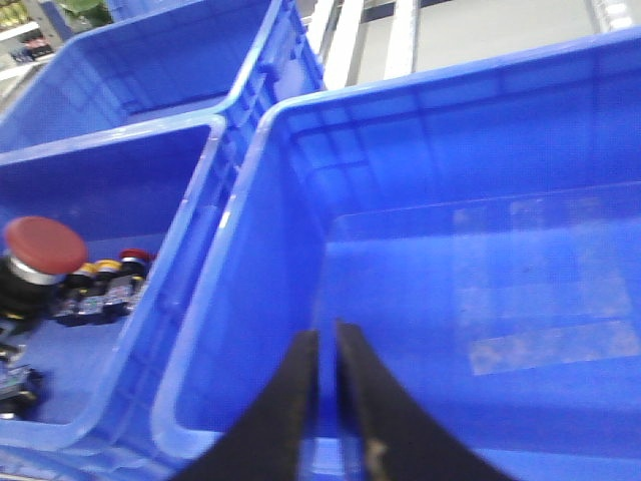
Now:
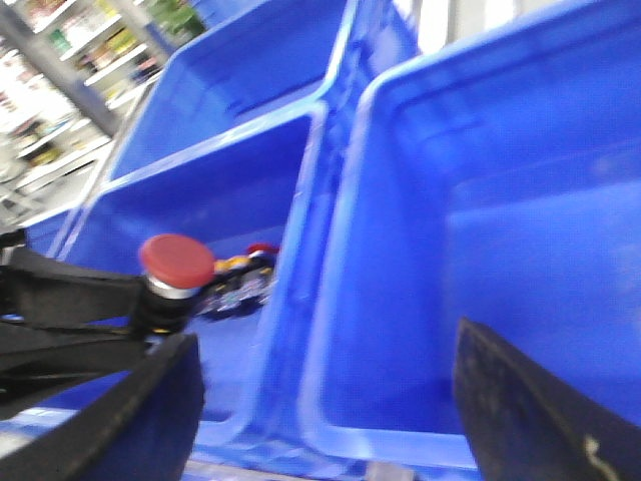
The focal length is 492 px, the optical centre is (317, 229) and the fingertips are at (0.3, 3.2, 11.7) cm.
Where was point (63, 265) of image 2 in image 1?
out of view
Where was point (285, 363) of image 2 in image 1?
[145, 368]
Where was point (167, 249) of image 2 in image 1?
[36, 231]
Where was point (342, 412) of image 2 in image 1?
[196, 415]
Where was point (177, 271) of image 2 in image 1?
[44, 255]
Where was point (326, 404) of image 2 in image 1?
[181, 406]
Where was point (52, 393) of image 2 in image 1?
out of view
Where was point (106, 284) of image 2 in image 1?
out of view
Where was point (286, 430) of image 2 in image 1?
[134, 437]
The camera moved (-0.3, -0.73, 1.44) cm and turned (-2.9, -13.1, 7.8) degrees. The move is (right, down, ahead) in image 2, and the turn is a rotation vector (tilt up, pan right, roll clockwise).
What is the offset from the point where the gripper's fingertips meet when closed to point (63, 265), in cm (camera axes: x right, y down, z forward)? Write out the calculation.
Same point in image 1: out of view, so can't triangulate
Depth by eye: about 27.4 cm
Right of the camera = (x - centre x) * depth / focal length = (63 - 317) * 27.4 / 492 = -14.1 cm
Down from the camera = (y - centre y) * depth / focal length = (265 - 229) * 27.4 / 492 = 2.0 cm
From the fingertips = (right, down, depth) - fingertips = (-14.1, 2.0, 27.4) - (0.3, 3.2, 11.7) = (-14.4, -1.2, 15.7) cm
Is that point where the fingertips would close? no
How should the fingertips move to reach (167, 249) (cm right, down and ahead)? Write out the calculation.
Same point in image 1: (36, 231)
Lens distortion: small
With the camera's turn undone = (36, 231) rotated by (2.9, 13.1, -7.8) degrees = (171, 234)
Parallax in y = 234 - 249 = -15 px
Pixels from centre = 234 - 229 = 5 px
Depth = (focal length * move down - pixels from centre * move ahead) / parallax = (492 * (-0.73) - 5 * 1.44) / (-15) = (-359.16 - 7.2) / (-15) = -366.36 / (-15) = 24.4 cm
Right of the camera = (x - centre x) * depth / focal length = (167 - 317) * 24.4 / 492 = -7.4 cm
Down from the camera = (y - centre y) * depth / focal length = (249 - 229) * 24.4 / 492 = 1.0 cm
From the fingertips = (right, down, depth) - fingertips = (-7.4, 1.0, 24.4) - (0.3, 3.2, 11.7) = (-7.7, -2.2, 12.7) cm
Is that point where the fingertips would close? no
